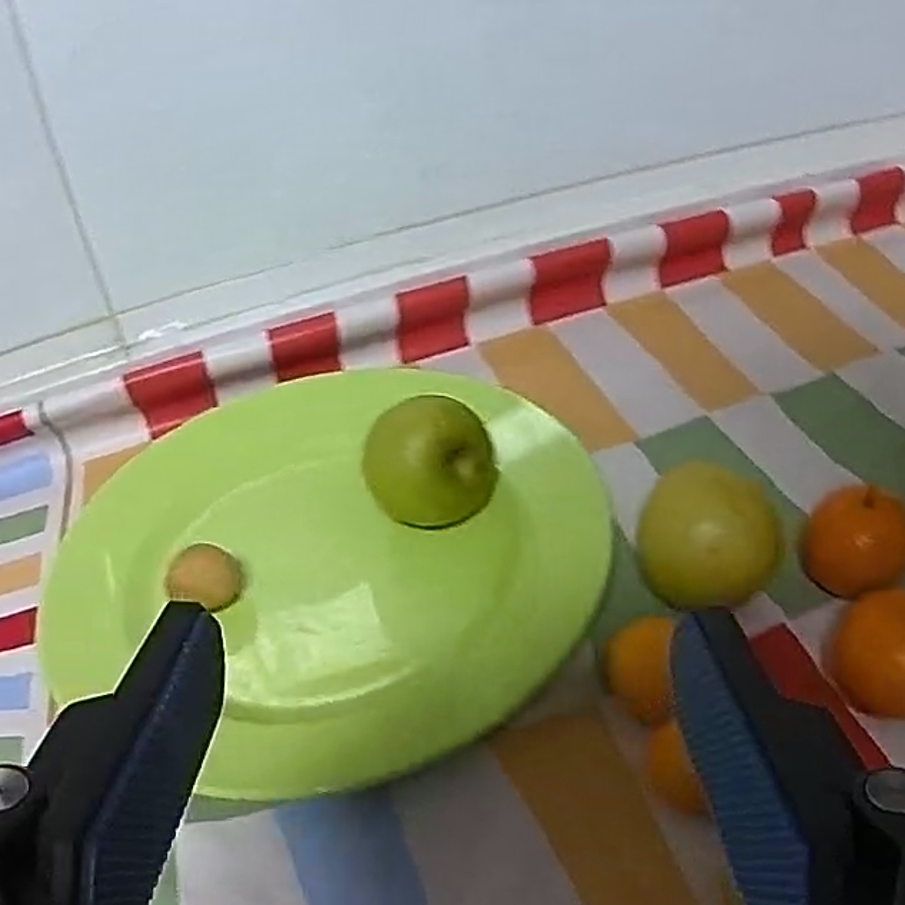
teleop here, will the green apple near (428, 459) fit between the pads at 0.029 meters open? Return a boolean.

False

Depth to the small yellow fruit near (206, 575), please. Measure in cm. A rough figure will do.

31 centimeters.

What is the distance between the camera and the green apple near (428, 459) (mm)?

315 millimeters.

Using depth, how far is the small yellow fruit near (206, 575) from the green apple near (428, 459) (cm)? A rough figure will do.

9 centimeters.

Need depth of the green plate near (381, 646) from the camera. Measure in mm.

292 millimeters.

